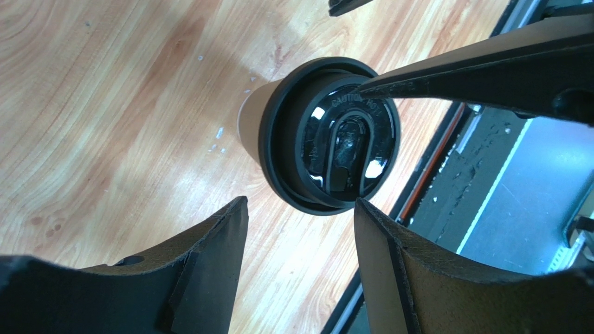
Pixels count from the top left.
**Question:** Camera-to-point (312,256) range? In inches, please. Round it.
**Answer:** 12 inches

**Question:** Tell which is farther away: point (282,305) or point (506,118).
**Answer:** Point (506,118)

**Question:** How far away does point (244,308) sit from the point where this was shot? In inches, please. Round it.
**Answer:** 11 inches

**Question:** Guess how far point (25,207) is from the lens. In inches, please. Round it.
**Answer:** 7 inches

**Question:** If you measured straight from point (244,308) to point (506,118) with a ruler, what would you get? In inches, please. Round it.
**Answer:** 16 inches

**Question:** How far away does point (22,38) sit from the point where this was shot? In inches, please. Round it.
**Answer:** 6 inches

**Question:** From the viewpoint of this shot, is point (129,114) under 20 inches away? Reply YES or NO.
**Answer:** YES

